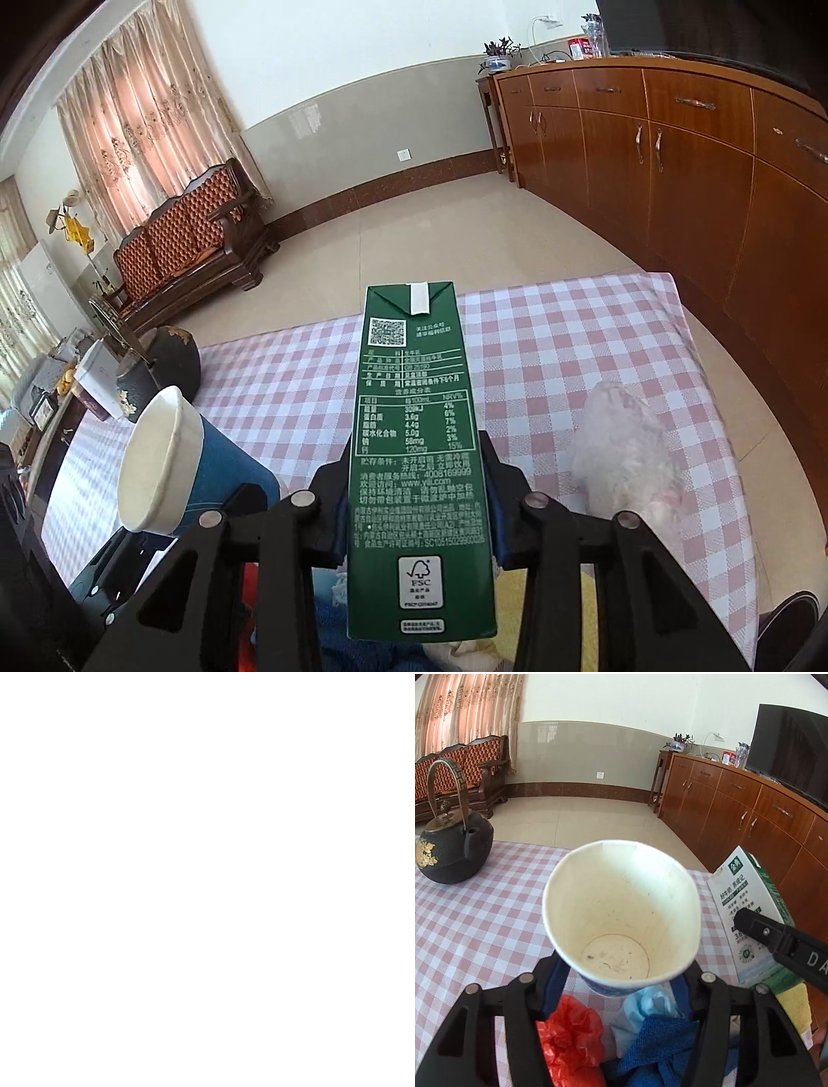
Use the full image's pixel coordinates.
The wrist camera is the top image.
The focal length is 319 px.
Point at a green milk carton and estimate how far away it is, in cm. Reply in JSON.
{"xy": [415, 456], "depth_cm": 8.8}
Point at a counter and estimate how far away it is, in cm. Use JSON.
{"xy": [569, 341], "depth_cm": 23.0}
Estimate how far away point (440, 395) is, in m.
0.101
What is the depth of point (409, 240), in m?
1.574
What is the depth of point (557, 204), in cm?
137.8
